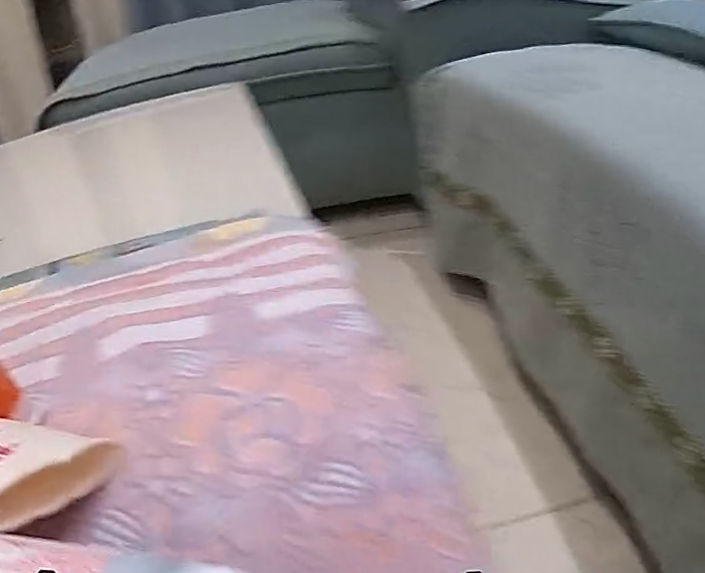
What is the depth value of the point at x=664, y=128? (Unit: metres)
0.602 metres
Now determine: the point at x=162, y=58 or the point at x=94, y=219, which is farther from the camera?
The point at x=162, y=58
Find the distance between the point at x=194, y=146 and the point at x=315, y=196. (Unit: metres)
0.634 metres
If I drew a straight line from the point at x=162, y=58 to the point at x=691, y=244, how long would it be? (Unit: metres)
1.149 metres
